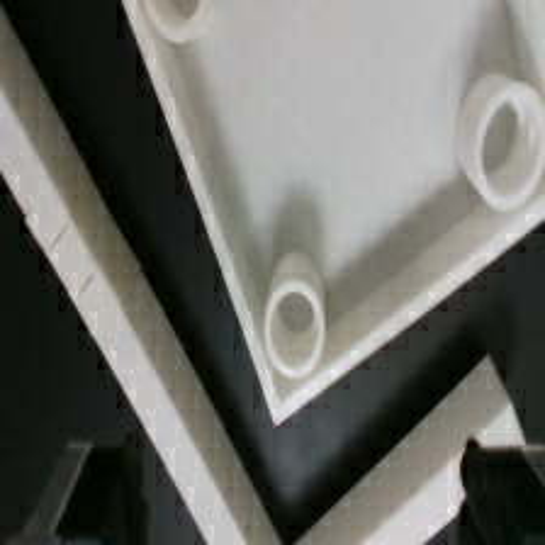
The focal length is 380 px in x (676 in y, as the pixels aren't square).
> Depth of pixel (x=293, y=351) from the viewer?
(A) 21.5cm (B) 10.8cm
(A)
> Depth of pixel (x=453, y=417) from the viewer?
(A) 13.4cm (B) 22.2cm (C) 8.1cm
(B)
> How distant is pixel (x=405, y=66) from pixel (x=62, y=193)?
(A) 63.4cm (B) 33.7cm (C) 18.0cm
(C)
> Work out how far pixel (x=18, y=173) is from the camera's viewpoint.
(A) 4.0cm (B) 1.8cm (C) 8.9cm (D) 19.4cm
(D)
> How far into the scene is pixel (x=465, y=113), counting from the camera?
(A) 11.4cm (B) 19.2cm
(B)
